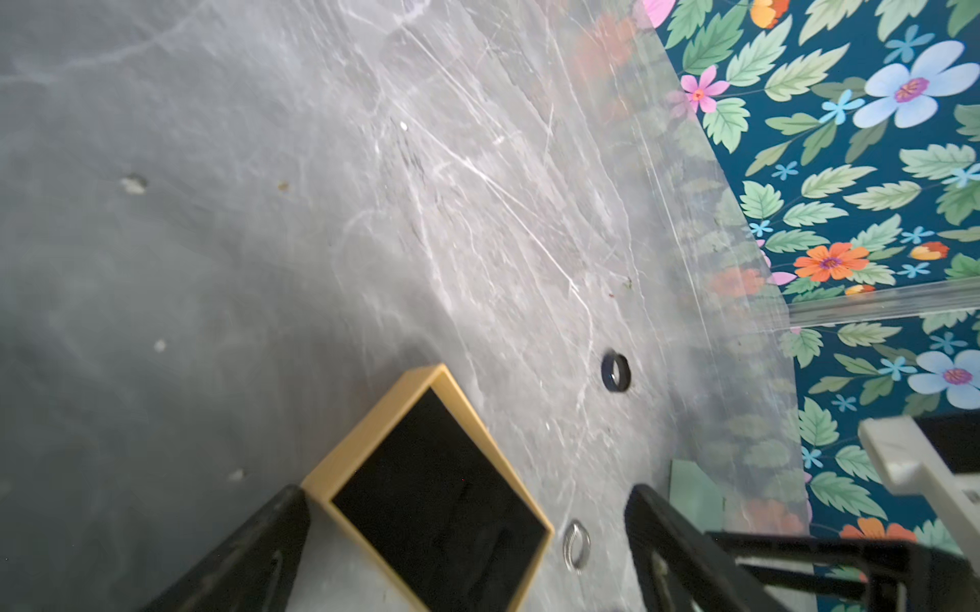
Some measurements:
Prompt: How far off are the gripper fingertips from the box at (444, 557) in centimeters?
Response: 1.9 cm

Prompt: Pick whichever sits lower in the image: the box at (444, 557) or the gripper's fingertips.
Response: the box at (444, 557)

